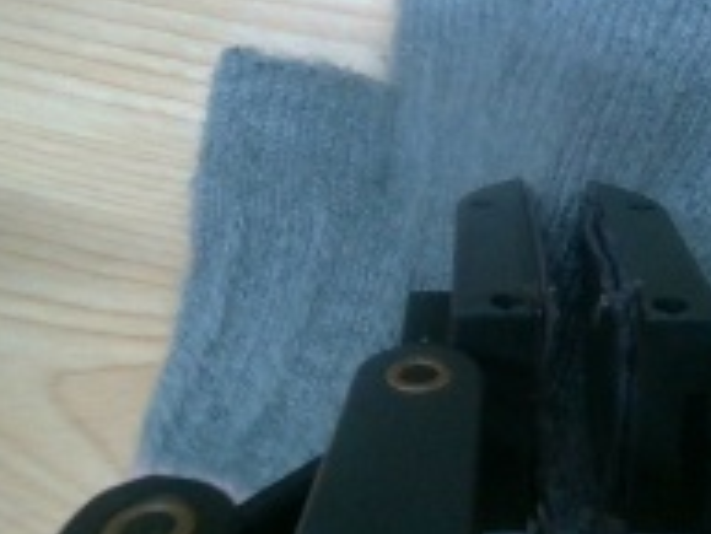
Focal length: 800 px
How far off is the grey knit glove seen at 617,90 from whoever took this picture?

Roughly 10 cm.

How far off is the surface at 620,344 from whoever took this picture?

Roughly 8 cm.

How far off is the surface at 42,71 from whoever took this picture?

Roughly 17 cm.

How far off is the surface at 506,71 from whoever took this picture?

Roughly 11 cm.

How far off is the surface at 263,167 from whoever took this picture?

Roughly 11 cm.

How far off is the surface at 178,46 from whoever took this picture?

Roughly 16 cm.

